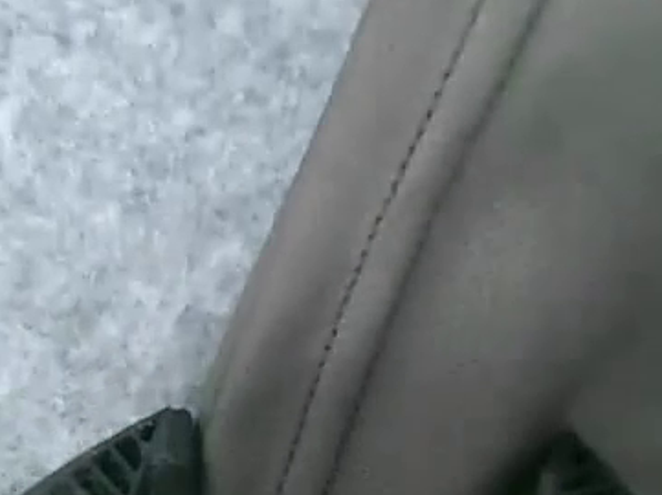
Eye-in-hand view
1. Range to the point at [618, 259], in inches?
The depth is 4in.
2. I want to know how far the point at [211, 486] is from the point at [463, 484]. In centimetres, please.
The distance is about 4cm.
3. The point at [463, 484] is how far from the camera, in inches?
Looks like 5in.
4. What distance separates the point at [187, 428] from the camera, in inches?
It's roughly 5in from the lens.
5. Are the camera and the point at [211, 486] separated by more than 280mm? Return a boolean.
False
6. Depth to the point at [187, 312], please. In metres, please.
The camera is 0.12m from the point at [187, 312].
